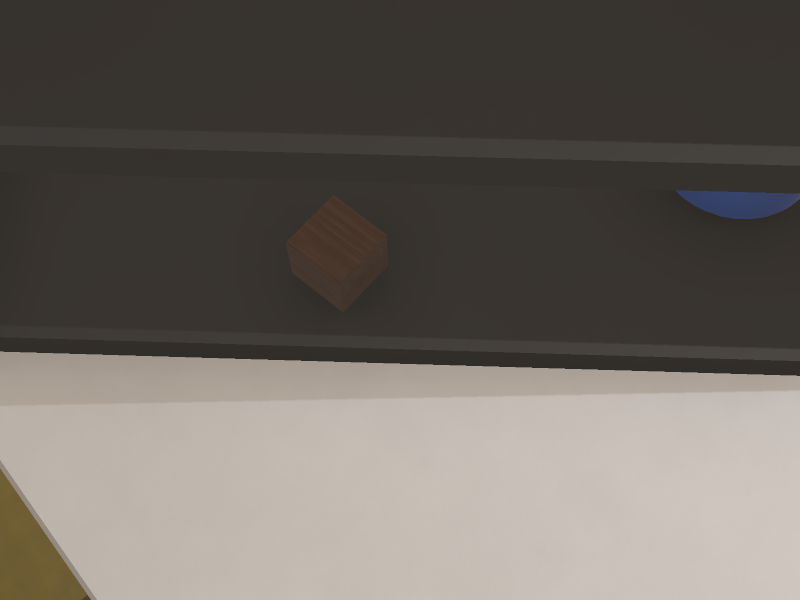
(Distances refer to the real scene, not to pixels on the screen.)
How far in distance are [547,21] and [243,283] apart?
0.187 metres

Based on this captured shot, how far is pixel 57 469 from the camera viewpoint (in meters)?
0.479

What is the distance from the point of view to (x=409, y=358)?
0.491 metres

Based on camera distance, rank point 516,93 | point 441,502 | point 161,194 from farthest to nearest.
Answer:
point 161,194
point 441,502
point 516,93

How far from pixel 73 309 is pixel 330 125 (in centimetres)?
18.9

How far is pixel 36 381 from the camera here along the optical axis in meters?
0.495

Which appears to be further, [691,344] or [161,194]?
[161,194]

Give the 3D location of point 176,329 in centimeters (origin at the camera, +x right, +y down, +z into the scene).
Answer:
(-9.2, 1.2, 48.7)

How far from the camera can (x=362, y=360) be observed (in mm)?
495

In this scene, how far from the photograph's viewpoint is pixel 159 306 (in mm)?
492

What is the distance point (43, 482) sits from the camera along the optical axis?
47.6 cm

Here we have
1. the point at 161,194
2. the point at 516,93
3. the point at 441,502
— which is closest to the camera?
the point at 516,93

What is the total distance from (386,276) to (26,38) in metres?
0.184

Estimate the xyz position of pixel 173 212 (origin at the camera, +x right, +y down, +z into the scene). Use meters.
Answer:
(-0.098, -0.038, 0.511)

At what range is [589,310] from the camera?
489 millimetres

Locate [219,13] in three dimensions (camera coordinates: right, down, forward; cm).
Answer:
(-5.7, -9.0, 37.1)

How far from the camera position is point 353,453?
1.576ft

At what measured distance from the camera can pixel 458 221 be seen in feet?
1.665

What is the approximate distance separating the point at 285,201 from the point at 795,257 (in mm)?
219

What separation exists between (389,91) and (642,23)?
0.083 meters

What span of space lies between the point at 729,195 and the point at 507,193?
0.093 metres

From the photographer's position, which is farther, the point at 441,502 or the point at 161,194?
the point at 161,194
